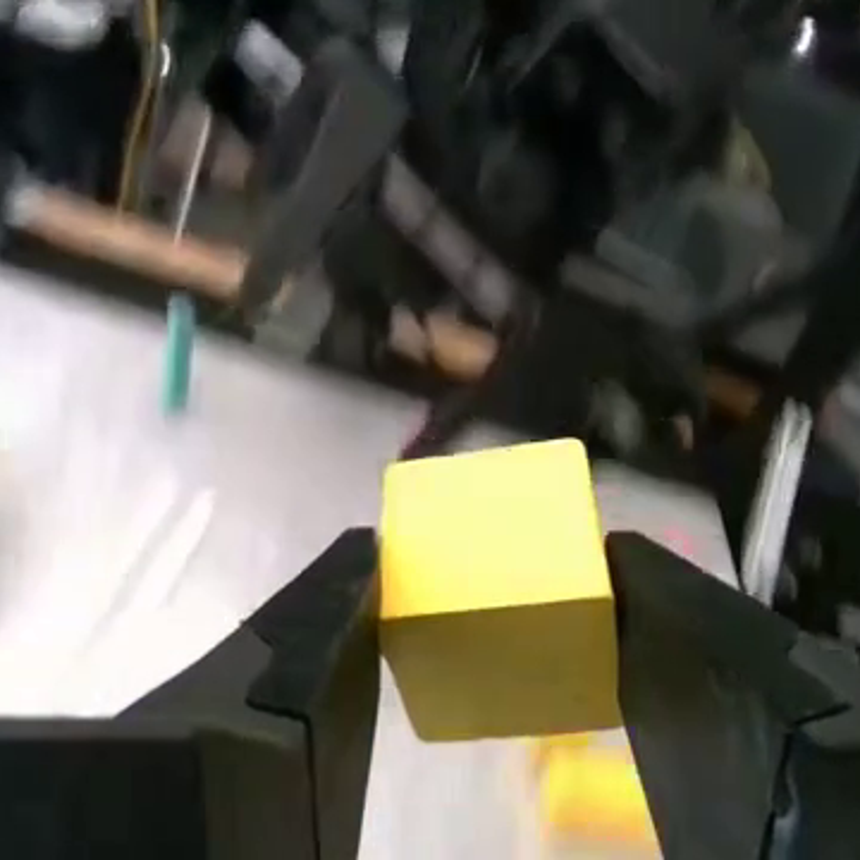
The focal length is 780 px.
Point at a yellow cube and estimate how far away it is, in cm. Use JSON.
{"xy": [498, 581], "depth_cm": 9.8}
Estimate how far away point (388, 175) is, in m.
0.23
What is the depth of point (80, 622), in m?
0.42
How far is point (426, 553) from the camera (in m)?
0.11
